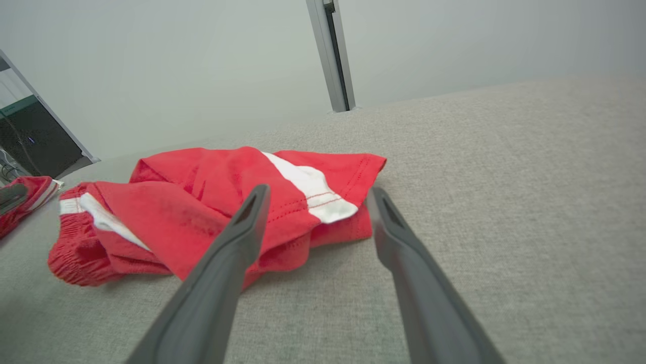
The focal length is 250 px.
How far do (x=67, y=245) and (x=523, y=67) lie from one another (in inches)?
30.91

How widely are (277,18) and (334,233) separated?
22.49 inches

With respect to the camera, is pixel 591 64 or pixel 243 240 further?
pixel 591 64

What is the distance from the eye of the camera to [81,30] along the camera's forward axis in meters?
0.646

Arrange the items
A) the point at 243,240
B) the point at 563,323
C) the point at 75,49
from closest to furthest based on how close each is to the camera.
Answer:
the point at 243,240, the point at 563,323, the point at 75,49

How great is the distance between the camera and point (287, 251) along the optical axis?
0.483 feet

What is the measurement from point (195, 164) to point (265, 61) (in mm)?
496

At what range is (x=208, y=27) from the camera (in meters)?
0.593

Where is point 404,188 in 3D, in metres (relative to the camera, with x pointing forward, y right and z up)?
(0.204, 0.068, -0.008)

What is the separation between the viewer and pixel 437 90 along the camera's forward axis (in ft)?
1.952

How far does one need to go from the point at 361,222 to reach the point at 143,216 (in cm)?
15.6

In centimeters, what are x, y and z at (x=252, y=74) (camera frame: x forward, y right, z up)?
(64.8, -18.1, 27.4)

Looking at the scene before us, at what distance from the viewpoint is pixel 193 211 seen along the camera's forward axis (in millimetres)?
165

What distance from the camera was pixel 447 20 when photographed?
50.7cm

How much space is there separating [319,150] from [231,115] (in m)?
0.549

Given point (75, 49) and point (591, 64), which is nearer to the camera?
point (591, 64)

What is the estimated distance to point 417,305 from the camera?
0.207ft

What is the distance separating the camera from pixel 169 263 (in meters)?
0.157

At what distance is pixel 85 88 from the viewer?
2.504ft

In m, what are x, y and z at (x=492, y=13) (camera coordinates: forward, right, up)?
(0.484, 0.346, 0.332)

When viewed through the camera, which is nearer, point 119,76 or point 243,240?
point 243,240

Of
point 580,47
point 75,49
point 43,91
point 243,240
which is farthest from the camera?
point 43,91

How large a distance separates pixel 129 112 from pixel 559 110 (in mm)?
1038
